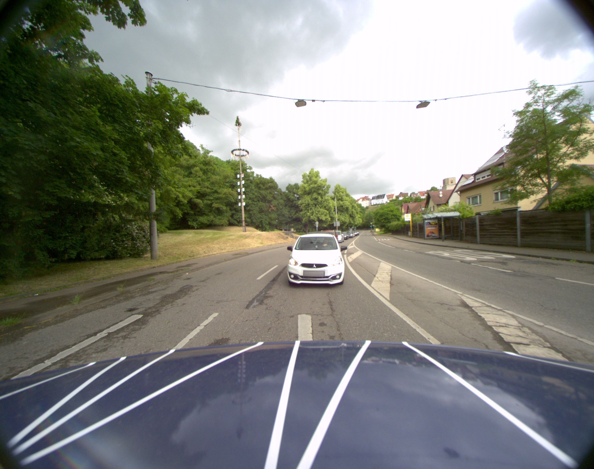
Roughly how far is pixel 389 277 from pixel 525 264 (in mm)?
6189

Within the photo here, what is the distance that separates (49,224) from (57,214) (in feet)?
2.26

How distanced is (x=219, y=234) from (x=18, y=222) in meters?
23.9

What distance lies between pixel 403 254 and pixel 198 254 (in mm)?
13288

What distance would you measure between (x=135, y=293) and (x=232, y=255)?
8.78 meters

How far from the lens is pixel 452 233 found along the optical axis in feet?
68.1

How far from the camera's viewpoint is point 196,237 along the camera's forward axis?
77.6 feet

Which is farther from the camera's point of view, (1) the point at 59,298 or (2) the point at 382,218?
(2) the point at 382,218

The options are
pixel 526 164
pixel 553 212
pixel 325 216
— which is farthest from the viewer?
pixel 325 216

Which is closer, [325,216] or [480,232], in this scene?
[480,232]

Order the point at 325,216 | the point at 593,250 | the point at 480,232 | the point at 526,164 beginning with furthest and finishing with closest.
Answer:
the point at 325,216 → the point at 480,232 → the point at 526,164 → the point at 593,250

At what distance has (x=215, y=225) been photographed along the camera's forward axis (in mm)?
44155

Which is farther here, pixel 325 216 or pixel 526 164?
pixel 325 216

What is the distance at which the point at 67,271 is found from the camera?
340 inches

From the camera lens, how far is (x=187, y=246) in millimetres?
16684

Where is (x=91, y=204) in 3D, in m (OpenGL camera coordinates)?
(-7.70, 1.20, -7.78)

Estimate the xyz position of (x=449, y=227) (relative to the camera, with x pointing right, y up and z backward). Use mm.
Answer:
(15490, 990, -21294)

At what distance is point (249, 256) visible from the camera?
14462 mm

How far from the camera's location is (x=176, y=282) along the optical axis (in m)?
7.51

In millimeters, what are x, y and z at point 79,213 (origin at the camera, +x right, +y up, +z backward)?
(-7449, 798, -7107)

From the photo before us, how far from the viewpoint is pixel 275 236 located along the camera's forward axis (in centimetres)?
2855

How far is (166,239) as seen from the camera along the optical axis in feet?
65.6

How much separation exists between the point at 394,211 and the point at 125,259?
161ft
